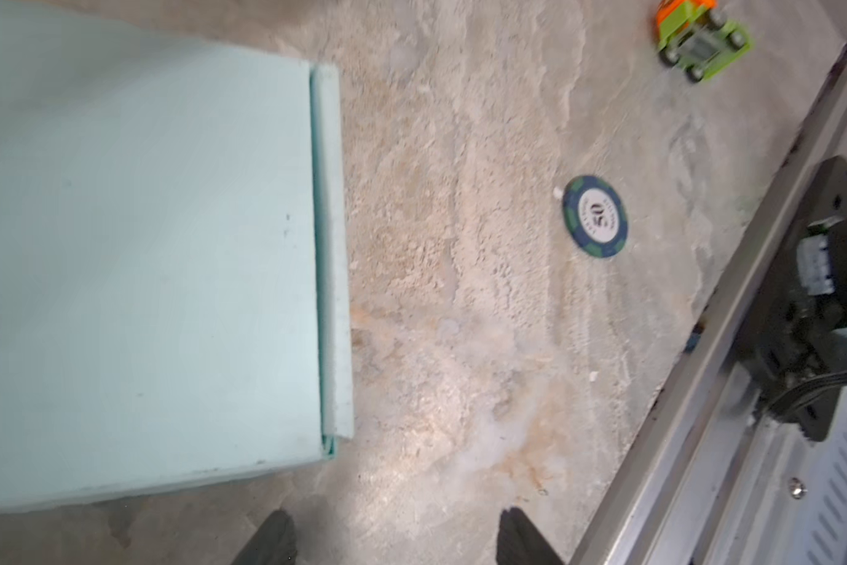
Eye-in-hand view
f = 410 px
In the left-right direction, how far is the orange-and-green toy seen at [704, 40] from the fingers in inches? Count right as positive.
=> +7.4
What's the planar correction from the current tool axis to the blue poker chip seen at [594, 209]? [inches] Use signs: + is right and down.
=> [+4.0, -1.2]
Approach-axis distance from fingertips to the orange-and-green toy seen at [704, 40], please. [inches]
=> 8.6
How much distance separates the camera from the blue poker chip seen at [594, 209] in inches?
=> 8.1
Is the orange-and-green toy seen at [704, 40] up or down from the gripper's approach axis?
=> up
